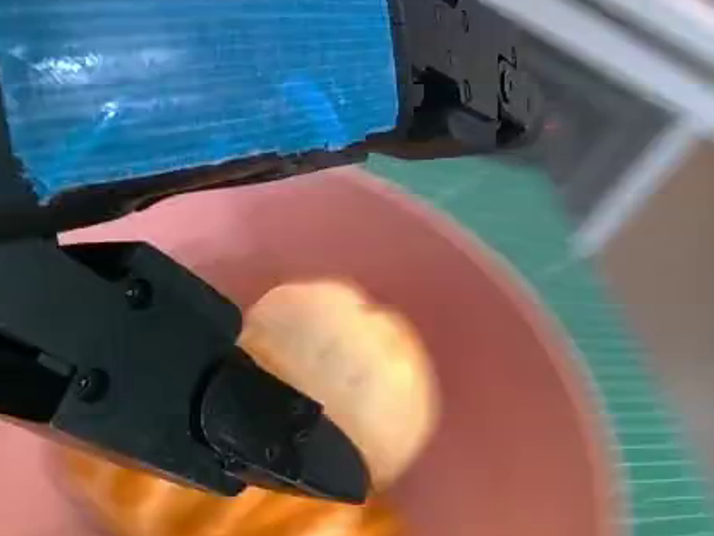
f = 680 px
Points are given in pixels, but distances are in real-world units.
the spot at pixel <445, 365> / the spot at pixel <502, 222> distance ... 225 millimeters.
the spot at pixel <656, 499> z-depth ... 341 millimeters.
the spot at pixel <409, 188> z distance from camera ... 444 millimeters.
nearer the camera, the spot at pixel <598, 313> or the spot at pixel <258, 4> ... The spot at pixel <258, 4>.
which farther the spot at pixel <502, 222> vs the spot at pixel <445, 365> ... The spot at pixel <502, 222>.
the spot at pixel <634, 459> camera depth ... 355 millimeters.
measured distance the spot at pixel <656, 499> to the spot at pixel <634, 459> ... 23 millimeters.
